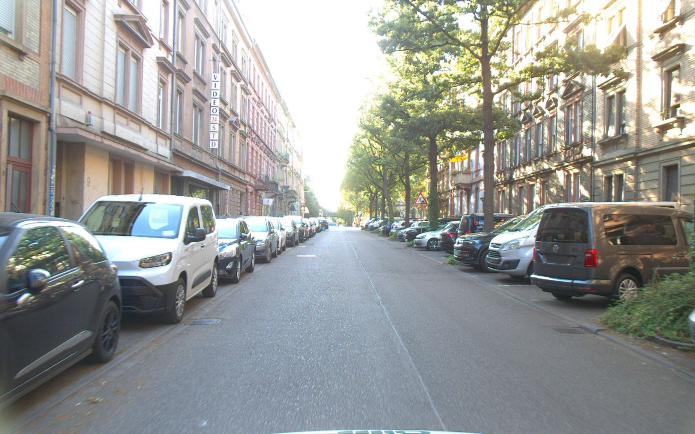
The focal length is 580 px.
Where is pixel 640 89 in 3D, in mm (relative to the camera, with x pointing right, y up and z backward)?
(11805, 4880, -24037)

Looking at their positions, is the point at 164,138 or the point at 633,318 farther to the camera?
the point at 164,138

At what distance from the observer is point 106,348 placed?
6.00m

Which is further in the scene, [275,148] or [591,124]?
[275,148]

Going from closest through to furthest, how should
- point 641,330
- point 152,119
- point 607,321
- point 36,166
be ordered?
1. point 641,330
2. point 607,321
3. point 36,166
4. point 152,119

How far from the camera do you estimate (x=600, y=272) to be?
33.8ft

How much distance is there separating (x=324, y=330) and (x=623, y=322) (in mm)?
4325

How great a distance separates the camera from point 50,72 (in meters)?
15.2

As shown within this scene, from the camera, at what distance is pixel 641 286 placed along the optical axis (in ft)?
29.6

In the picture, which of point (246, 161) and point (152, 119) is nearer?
point (152, 119)

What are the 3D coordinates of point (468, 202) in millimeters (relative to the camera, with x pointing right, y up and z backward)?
(11041, 993, -56083)

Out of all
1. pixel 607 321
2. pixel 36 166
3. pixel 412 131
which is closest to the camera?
pixel 607 321

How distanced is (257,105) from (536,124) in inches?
1051

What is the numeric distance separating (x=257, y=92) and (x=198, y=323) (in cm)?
4772

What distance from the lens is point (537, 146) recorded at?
3668 cm

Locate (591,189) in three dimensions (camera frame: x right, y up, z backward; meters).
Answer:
(11.50, 1.11, -28.20)

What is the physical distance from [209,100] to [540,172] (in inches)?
789

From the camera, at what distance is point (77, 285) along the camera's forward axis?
5.18 meters

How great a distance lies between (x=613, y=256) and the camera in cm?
1041

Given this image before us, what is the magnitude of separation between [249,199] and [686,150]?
36003 millimetres

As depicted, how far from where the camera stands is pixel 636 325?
8.06m

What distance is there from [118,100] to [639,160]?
20207 millimetres

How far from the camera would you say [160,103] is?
2555 cm
